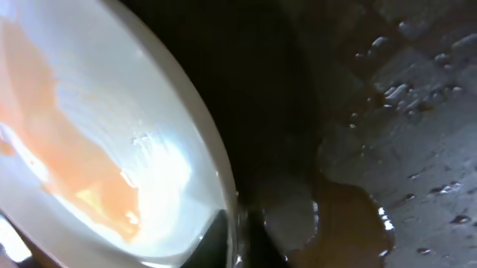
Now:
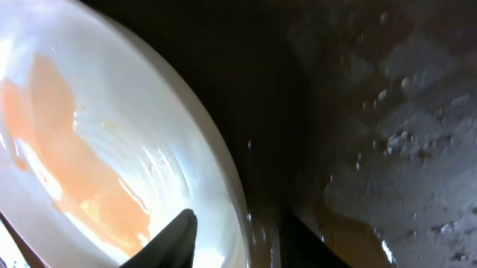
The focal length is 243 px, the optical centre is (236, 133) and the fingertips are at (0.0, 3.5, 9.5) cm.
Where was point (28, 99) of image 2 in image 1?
[5, 74]
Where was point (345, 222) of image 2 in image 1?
[339, 189]
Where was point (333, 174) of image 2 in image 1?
[325, 136]
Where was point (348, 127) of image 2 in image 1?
[340, 82]
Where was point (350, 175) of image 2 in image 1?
[344, 136]
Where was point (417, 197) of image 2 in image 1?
[415, 157]
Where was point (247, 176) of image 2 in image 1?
[235, 143]
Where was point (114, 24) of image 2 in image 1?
out of view
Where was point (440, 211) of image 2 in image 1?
[440, 171]
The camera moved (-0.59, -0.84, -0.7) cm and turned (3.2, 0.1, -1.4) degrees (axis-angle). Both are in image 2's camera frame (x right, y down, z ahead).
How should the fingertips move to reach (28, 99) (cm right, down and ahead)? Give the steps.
In image 1: (5, 74)
Lens distortion: small
Without the rotation = (5, 74) rotated by (-3.2, -0.1, 1.4) degrees = (8, 83)
Shift in x = 8 − 28 = -20 px
Pixels from centre = 8 − 236 = -228 px
Depth = (focal length × move right − pixels from centre × move ahead) ÷ shift = (243 × (-0.59) − (-228) × (-0.7)) ÷ (-20) = (-143.37 − 159.6) ÷ (-20) = -302.97 ÷ (-20) = 15.1 cm
Right of the camera ≈ -13.1 cm
Down from the camera ≈ -2.1 cm
Offset = (right, down, depth) − fingertips = (-13.1, -2.1, 15.1) − (0.0, 3.5, 9.5) = (-13.1, -5.6, 5.6) cm
If I closed now, would that point be between the fingertips? no
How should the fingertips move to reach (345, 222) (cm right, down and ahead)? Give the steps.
In image 1: (339, 189)
Lens distortion: small
Without the rotation = (339, 189) rotated by (-3.2, -0.1, 1.4) degrees = (338, 206)
Shift in y = 206 − 222 = -16 px
Pixels from centre = 206 − 133 = 73 px
Depth = (focal length × move down − pixels from centre × move ahead) ÷ shift = (243 × (-0.84) − 73 × (-0.7)) ÷ (-16) = (-204.12 − (-51.1)) ÷ (-16) = -153.02 ÷ (-16) = 9.6 cm
Right of the camera = (x − centre x) × depth ÷ focal length = (345 − 236) × 9.6 ÷ 243 = 4.3 cm
Down from the camera = (y − centre y) × depth ÷ focal length = (222 − 133) × 9.6 ÷ 243 = 3.5 cm
Offset = (right, down, depth) − fingertips = (4.3, 3.5, 9.6) − (0.0, 3.5, 9.5) = (4.3, 0.0, 0.1) cm
If I closed now, would that point be between the fingertips? maybe
